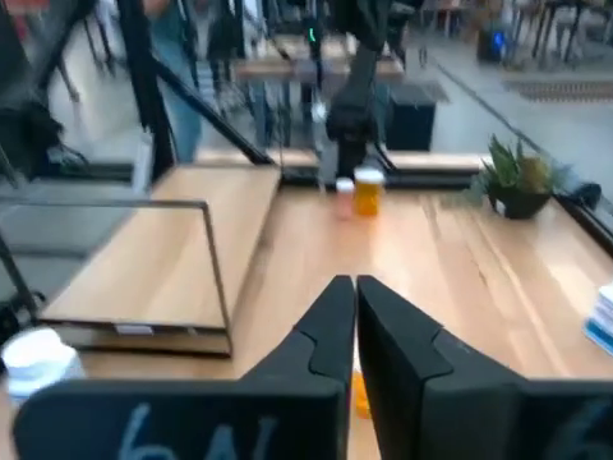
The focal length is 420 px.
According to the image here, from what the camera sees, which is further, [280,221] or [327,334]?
[280,221]

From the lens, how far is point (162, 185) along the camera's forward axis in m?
0.704

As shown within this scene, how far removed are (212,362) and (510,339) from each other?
0.320m

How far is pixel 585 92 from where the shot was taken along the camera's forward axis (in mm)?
4584

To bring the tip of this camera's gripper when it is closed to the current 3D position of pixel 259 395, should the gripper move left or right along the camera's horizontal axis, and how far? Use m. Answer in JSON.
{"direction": "left", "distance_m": 0.016}

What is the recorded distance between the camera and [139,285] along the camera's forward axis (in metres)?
0.471

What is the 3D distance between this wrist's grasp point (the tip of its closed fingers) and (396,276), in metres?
0.453

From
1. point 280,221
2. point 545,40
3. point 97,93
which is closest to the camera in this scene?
point 280,221

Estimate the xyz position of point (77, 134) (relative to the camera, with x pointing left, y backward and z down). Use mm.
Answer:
(1845, -3330, -767)

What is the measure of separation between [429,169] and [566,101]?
465.2 centimetres

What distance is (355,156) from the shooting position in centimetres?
74.7

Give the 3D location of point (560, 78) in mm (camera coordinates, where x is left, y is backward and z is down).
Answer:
(-3127, -4969, -1866)

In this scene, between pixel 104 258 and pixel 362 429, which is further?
pixel 104 258

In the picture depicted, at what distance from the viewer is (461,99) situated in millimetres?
4487

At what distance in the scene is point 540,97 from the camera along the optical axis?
179.35 inches

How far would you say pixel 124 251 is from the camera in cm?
53.3

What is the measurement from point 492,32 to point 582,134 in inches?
83.00

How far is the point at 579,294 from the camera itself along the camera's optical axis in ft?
1.653

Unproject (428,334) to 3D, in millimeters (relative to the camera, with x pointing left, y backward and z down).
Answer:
(-22, -72, 18)

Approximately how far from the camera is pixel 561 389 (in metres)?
0.034

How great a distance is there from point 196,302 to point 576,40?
6.223 m

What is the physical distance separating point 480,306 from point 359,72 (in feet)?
1.451

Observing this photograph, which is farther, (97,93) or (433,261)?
(97,93)

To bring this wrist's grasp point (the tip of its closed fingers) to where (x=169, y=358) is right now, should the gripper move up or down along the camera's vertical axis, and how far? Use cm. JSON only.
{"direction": "down", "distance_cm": 11.6}

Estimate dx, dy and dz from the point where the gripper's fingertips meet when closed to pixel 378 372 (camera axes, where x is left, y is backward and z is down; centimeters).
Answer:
(-0.2, 2.7, 1.1)

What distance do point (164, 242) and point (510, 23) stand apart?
5913 millimetres

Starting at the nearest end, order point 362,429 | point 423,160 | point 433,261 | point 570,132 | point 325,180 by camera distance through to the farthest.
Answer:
point 362,429, point 433,261, point 325,180, point 423,160, point 570,132
